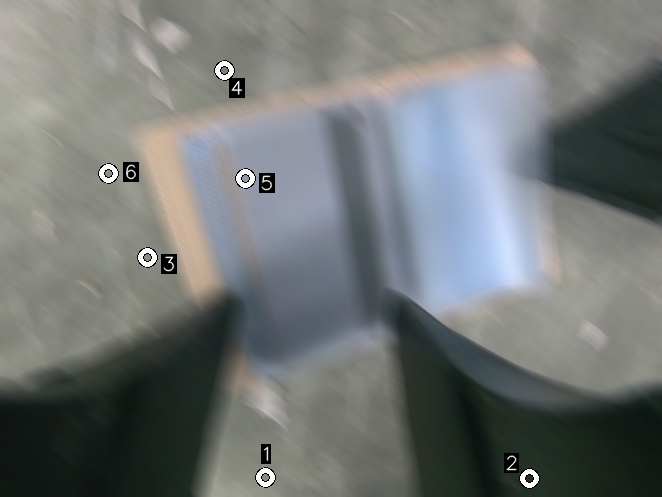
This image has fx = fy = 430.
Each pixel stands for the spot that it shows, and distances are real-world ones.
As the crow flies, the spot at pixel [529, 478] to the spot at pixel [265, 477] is 160 mm.
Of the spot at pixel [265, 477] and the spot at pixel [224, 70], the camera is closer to the spot at pixel [224, 70].
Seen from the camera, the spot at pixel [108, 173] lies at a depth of 142 mm.
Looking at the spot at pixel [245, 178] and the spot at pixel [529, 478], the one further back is the spot at pixel [245, 178].
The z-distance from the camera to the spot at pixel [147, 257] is 151 mm.
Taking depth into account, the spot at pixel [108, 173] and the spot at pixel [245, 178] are 45 mm apart.
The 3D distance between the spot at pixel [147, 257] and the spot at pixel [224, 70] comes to 70 mm.
